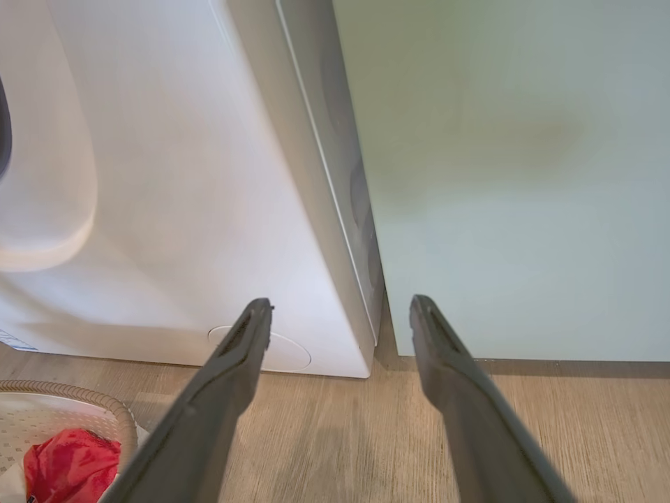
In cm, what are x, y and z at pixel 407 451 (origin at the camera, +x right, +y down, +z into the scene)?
(7.6, 21.1, 35.4)

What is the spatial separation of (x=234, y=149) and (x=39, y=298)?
343mm

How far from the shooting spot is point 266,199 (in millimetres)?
195

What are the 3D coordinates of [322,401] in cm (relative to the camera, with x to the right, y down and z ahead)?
(-1.5, 18.2, 41.1)

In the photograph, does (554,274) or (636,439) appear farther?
(636,439)

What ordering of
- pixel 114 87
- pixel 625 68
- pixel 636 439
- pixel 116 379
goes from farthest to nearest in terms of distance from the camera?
1. pixel 116 379
2. pixel 636 439
3. pixel 114 87
4. pixel 625 68

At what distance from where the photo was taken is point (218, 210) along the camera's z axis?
209mm

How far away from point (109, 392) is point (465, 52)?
0.590 metres

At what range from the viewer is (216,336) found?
355mm

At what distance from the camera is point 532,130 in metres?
0.148

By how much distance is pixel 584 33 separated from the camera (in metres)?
0.118

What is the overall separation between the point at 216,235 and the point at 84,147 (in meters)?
0.094

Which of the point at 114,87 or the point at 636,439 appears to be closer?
the point at 114,87

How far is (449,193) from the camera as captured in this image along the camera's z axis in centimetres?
18.0

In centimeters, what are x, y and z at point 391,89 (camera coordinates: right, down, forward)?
(2.4, -6.8, 14.4)

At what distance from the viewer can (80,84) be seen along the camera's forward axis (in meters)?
0.157

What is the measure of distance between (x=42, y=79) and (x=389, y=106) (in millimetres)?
186

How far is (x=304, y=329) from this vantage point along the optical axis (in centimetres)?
31.2

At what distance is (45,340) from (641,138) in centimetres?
66.2

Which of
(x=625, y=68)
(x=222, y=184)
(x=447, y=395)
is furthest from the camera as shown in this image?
(x=222, y=184)

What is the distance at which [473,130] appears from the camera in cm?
15.1

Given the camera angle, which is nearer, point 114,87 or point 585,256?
point 114,87

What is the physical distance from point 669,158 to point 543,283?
0.327ft
